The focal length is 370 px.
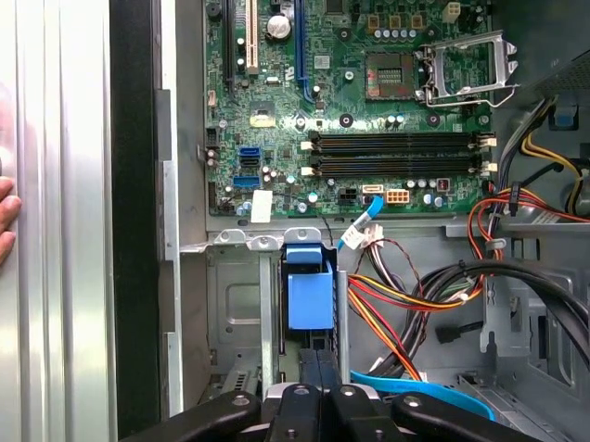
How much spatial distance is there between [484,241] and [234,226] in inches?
8.59

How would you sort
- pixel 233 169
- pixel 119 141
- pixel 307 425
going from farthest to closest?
pixel 233 169 > pixel 119 141 > pixel 307 425

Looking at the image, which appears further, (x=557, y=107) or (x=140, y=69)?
(x=557, y=107)

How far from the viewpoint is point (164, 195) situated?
165mm

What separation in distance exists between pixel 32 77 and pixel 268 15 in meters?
0.23

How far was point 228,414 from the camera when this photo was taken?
3.84 inches

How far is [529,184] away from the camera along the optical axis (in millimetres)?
329

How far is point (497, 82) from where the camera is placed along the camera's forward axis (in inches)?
11.70

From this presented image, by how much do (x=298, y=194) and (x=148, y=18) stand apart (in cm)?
18.3

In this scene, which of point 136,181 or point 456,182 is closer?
point 136,181

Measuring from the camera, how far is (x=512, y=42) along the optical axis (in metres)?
0.30

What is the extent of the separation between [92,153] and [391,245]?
28.6cm

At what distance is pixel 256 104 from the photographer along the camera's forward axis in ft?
1.04

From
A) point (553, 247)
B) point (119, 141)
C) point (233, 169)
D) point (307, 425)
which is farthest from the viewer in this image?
point (233, 169)

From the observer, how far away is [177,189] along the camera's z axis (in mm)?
166

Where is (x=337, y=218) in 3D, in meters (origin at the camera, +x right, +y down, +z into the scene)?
(0.037, -0.002, 0.328)

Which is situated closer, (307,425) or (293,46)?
(307,425)

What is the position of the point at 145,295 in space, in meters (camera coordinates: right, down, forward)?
(-0.065, 0.032, 0.158)

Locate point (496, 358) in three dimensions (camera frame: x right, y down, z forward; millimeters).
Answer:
(178, 121, 320)

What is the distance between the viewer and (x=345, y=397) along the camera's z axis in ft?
0.36

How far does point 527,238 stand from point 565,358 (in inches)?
3.89

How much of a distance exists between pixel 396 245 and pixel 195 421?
0.865 feet

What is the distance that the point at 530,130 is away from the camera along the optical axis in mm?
300
